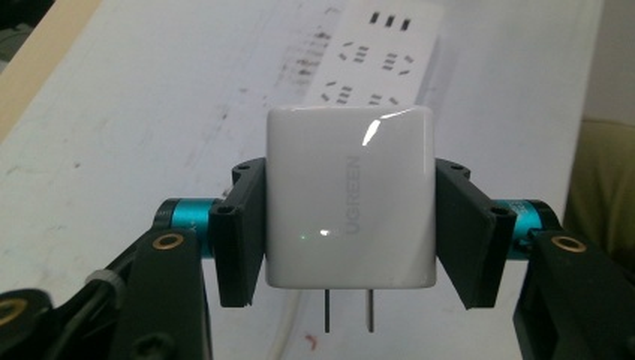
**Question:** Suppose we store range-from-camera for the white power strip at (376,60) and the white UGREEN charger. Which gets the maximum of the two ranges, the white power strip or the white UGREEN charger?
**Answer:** the white power strip

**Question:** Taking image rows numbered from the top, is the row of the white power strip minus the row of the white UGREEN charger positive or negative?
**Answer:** negative

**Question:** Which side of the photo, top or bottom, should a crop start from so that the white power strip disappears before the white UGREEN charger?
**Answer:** top

